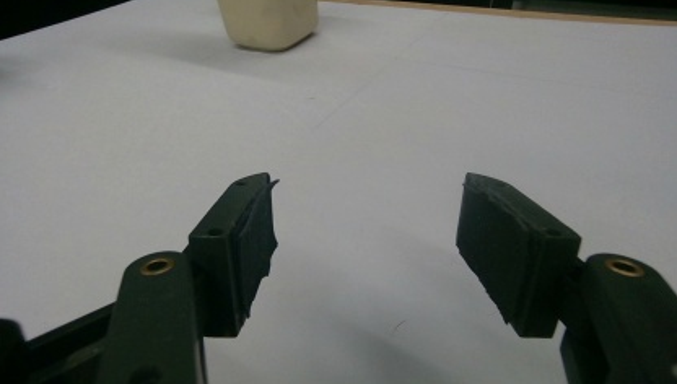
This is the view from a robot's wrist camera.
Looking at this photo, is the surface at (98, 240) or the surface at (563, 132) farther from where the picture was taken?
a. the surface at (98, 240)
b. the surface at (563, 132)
b
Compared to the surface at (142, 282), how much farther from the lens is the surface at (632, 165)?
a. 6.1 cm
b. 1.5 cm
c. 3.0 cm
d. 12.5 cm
d
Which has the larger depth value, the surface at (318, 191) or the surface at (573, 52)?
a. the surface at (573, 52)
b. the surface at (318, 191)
a
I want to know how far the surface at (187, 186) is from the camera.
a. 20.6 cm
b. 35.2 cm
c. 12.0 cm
a
